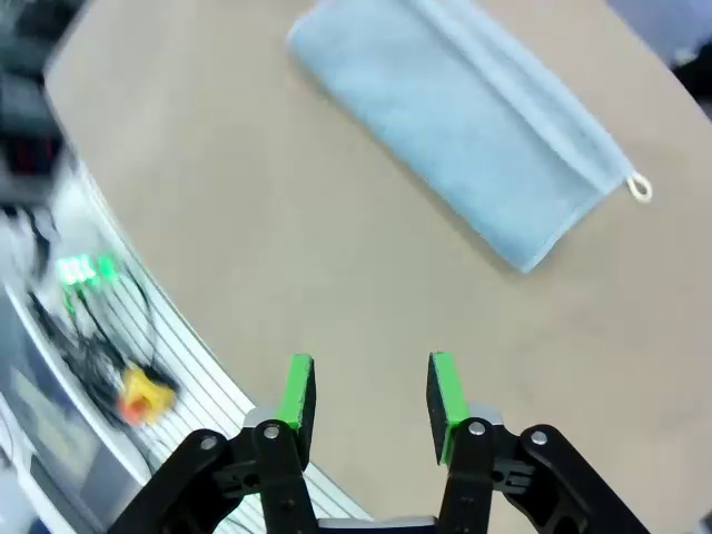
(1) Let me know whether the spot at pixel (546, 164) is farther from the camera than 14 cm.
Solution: yep
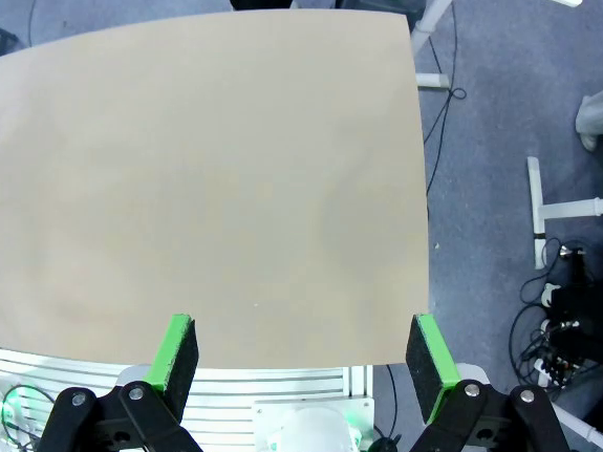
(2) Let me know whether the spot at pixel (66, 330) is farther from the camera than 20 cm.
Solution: yep
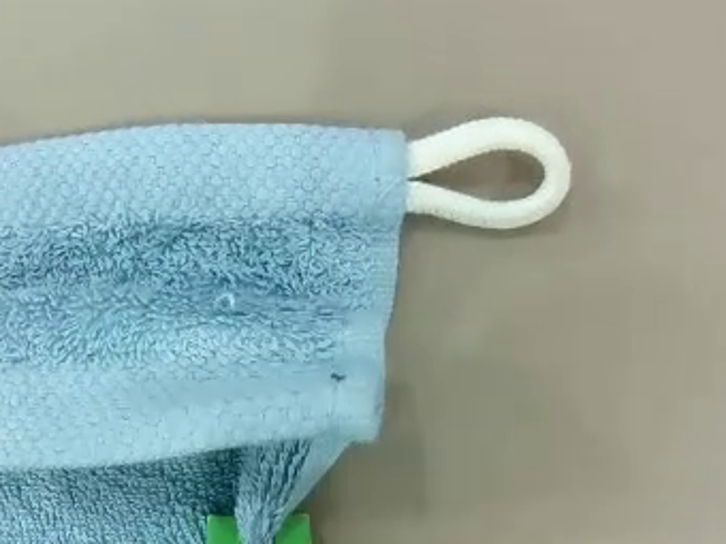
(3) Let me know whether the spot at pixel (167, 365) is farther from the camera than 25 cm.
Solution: nope
